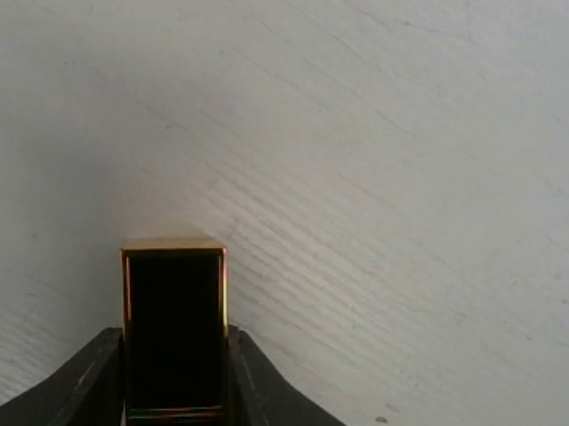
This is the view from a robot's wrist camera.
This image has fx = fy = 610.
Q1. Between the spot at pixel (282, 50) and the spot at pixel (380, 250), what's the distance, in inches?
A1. Around 2.2 in.

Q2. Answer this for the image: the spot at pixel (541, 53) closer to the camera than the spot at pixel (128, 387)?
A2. No.

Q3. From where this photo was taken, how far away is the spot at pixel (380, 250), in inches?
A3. Around 6.3 in.

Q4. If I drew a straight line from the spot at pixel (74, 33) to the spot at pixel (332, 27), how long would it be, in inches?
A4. Around 2.4 in.

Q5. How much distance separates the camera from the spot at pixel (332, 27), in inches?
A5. Around 6.1 in.

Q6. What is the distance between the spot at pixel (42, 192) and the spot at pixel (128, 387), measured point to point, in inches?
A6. Around 2.0 in.

